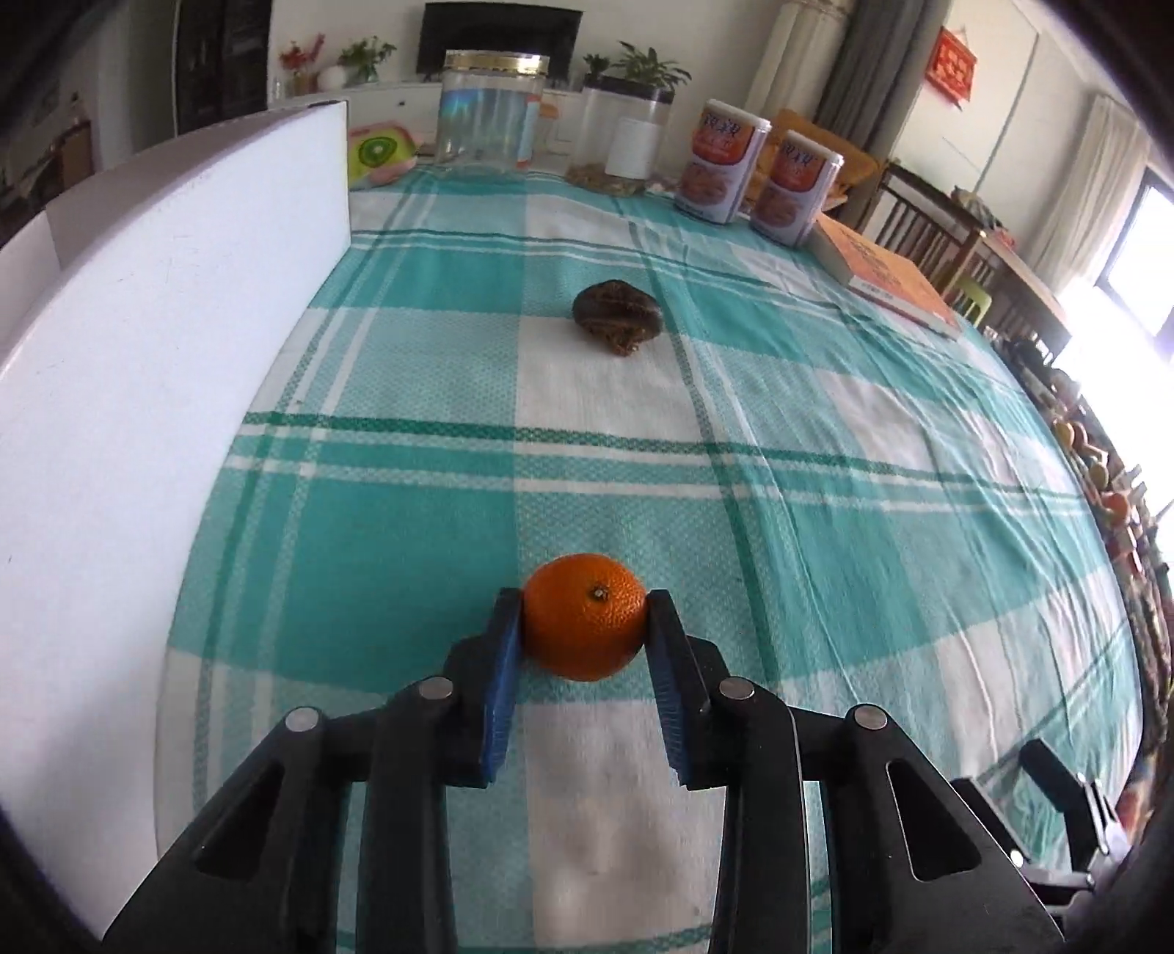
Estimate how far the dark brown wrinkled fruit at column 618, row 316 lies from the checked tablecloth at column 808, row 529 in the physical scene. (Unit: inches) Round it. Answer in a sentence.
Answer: The Euclidean distance from the checked tablecloth to the dark brown wrinkled fruit measures 5 inches.
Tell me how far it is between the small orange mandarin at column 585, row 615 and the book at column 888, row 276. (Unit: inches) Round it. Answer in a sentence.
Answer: The segment joining the small orange mandarin and the book has a length of 20 inches.
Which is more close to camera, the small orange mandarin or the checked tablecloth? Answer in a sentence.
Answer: Between the small orange mandarin and the checked tablecloth, the lens is nearest to the small orange mandarin.
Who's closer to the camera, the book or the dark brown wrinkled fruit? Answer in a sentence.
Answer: Out of the book and the dark brown wrinkled fruit, closest to the camera is the dark brown wrinkled fruit.
